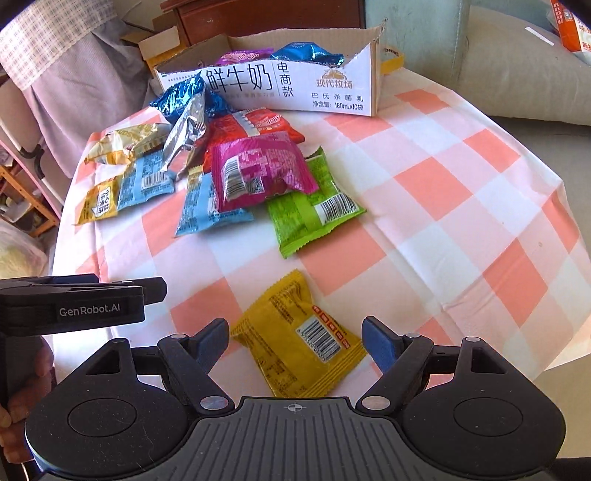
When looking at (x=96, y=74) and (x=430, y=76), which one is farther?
(x=96, y=74)

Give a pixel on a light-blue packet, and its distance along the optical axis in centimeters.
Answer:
(207, 211), 21.1 centimeters

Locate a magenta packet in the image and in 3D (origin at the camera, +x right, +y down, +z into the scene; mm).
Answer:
(259, 170), at (-27, -61, 191)

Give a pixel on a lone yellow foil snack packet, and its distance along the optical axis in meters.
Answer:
[299, 340], 0.169 meters

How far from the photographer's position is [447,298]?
0.173m

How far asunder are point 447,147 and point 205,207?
241mm

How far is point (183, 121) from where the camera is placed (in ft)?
0.725

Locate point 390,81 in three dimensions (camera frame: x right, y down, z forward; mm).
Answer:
(130, -241, 311)

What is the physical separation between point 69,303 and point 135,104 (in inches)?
30.08

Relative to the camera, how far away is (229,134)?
0.228 metres

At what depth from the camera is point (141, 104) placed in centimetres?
62.6

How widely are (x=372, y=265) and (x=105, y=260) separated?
0.828 feet

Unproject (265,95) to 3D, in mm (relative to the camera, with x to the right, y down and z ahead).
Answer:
(-36, -180, 271)

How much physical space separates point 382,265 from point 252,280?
95mm

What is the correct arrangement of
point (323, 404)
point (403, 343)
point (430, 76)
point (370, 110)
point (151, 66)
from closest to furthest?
point (323, 404) < point (403, 343) < point (370, 110) < point (430, 76) < point (151, 66)

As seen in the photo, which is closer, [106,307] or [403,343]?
[403,343]

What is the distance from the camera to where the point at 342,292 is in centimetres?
18.7

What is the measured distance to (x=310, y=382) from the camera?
0.520 ft

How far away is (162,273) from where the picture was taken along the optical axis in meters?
0.216

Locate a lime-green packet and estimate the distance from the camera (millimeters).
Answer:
(314, 211), 203 millimeters

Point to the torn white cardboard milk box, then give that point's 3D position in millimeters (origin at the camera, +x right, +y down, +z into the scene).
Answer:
(325, 85), at (29, -172, 240)

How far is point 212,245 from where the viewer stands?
0.722ft
